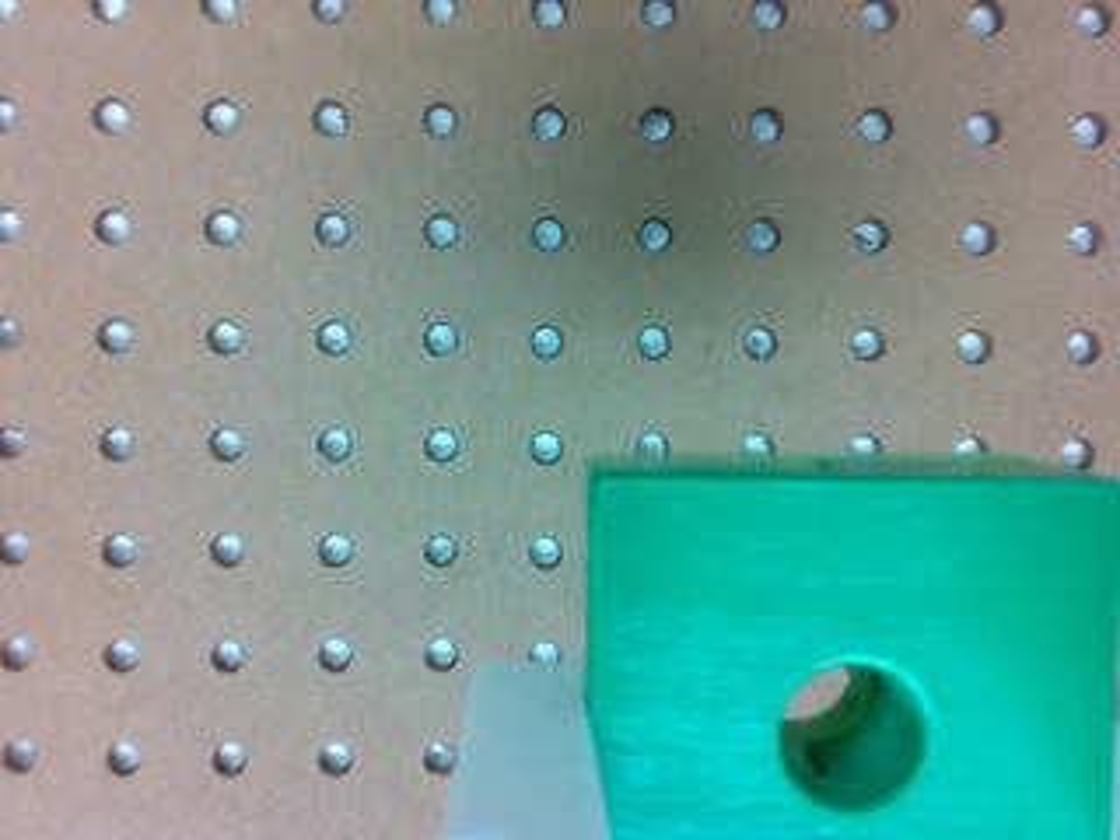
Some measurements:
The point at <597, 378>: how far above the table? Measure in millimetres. 0 mm
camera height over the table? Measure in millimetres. 254 mm
